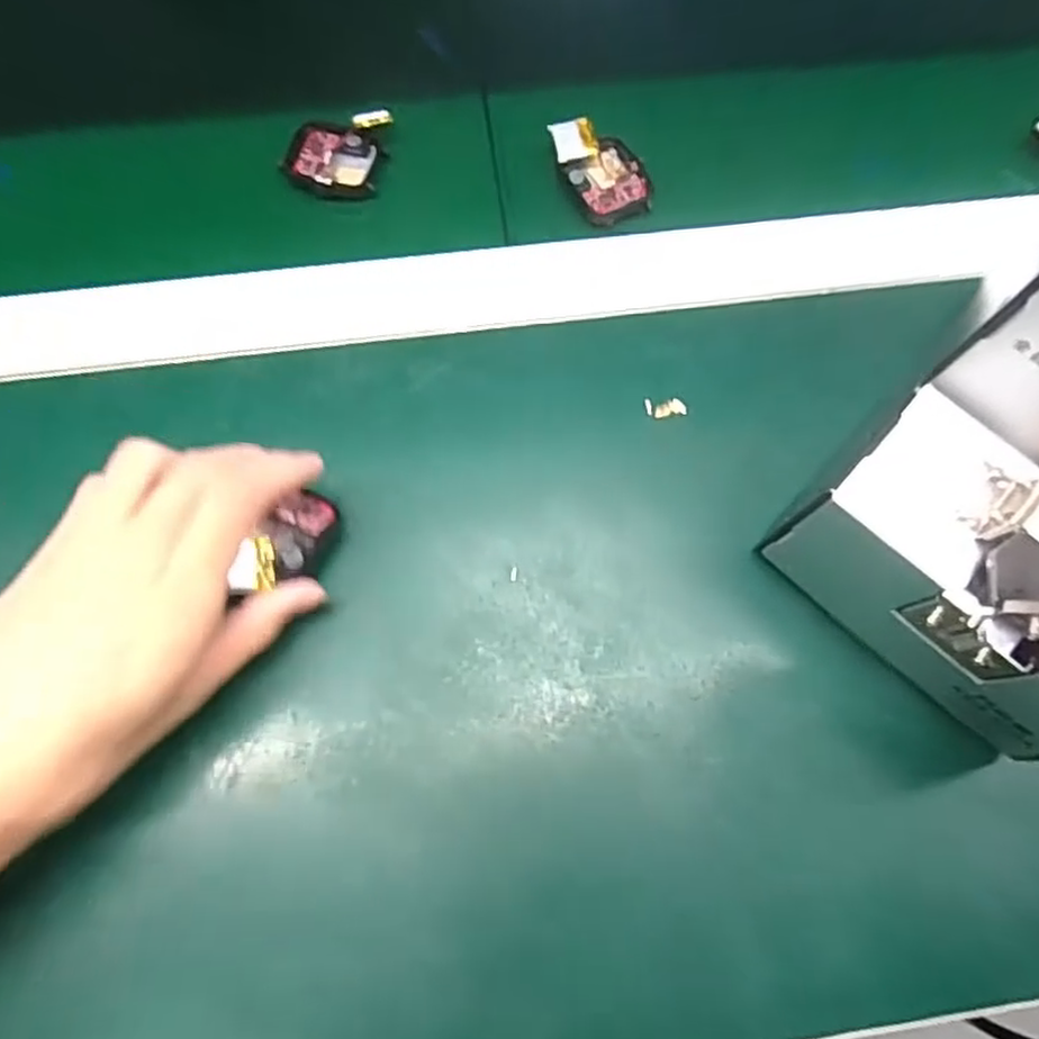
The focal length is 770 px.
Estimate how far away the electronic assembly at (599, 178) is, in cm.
37.7
